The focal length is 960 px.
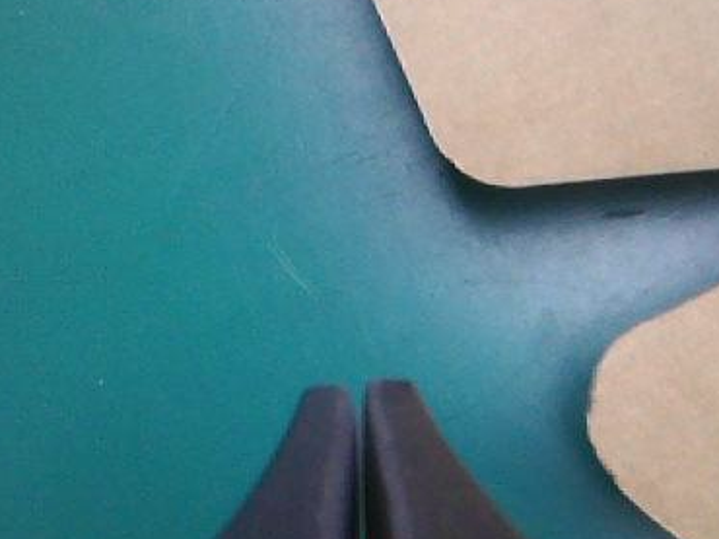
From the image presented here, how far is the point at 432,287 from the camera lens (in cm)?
24.2

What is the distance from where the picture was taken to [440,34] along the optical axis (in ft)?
0.77

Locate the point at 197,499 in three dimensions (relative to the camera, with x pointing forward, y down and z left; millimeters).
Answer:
(247, 58, 41)

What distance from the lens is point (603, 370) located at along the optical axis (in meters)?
0.23

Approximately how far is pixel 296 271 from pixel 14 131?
3.50 inches

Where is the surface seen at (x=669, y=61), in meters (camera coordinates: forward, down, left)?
(0.226, -0.049, -0.073)

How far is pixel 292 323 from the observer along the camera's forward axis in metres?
0.25

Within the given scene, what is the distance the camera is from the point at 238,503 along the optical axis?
0.24m

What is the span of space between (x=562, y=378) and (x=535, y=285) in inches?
0.91

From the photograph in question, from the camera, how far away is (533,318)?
23.7 centimetres

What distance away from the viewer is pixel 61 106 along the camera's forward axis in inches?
10.28

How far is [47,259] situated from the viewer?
258 millimetres

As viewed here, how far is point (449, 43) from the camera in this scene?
0.23 m

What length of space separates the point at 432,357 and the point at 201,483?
0.07m

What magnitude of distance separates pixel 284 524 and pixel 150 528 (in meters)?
0.17

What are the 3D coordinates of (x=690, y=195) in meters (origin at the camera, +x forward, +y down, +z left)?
(0.233, -0.018, -0.080)

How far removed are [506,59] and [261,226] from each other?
0.248 ft

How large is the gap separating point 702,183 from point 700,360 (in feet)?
0.14
